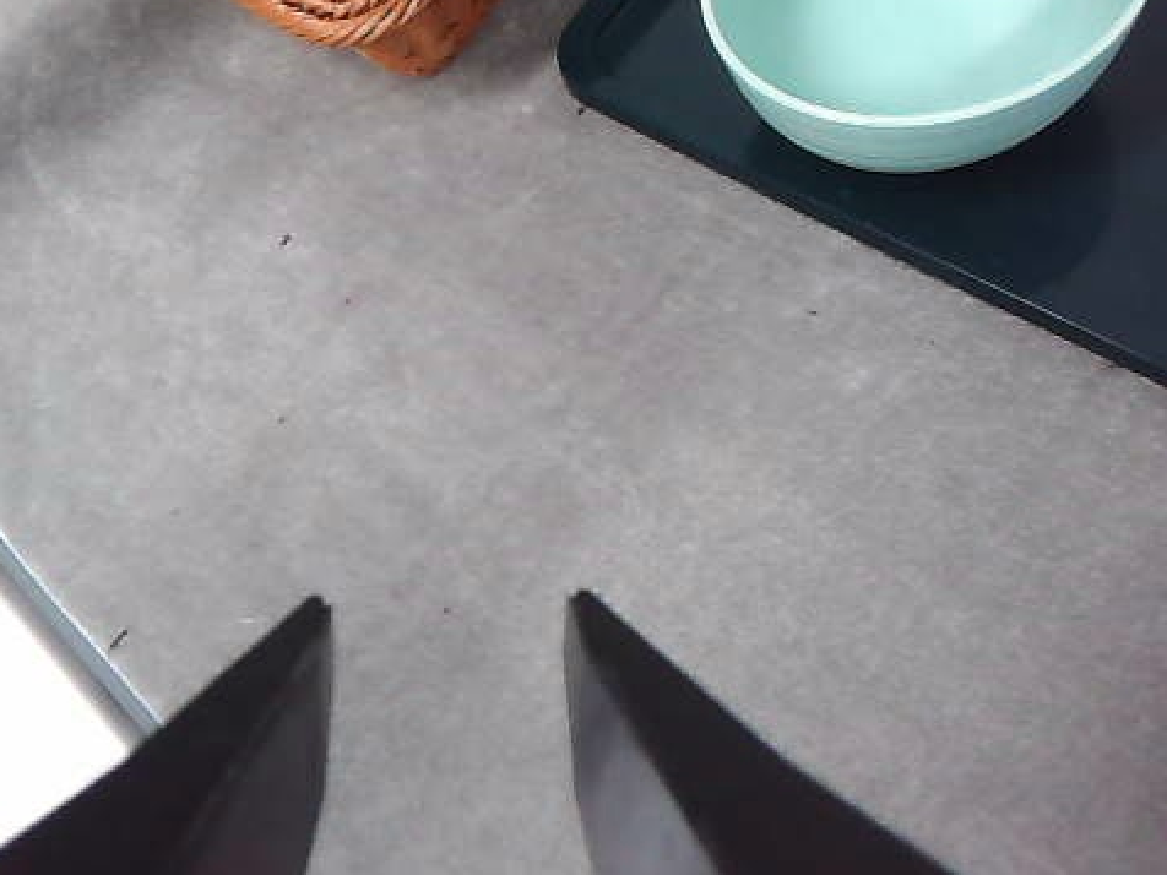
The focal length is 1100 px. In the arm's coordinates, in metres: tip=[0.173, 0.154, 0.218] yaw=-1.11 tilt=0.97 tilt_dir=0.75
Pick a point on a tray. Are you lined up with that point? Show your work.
Tray: pixel (1079, 229)
Spot straight below the gripper: (737, 863)
Gap right in the picture: about 0.118 m
Gap up in the picture: about 0.160 m
Picture right, in the arm's axes = (cos(yaw), sin(yaw)) = (cos(-1.11), sin(-1.11)) = (0.445, -0.896)
Picture up, in the arm's axes = (-sin(yaw), cos(yaw)) = (0.896, 0.445)
Move = gap right * picture right + gap up * picture up = 0.118 * (0.445, -0.896) + 0.160 * (0.896, 0.445) = (0.196, -0.035) m
New position = tip + move = (0.173, 0.154) + (0.196, -0.035) = (0.369, 0.119) m
Distance to move = sqrt(0.196^2 + (-0.035)^2) = 0.199 m
Lined up (within 0.02 m)? 0.199 >= 0.02, so no
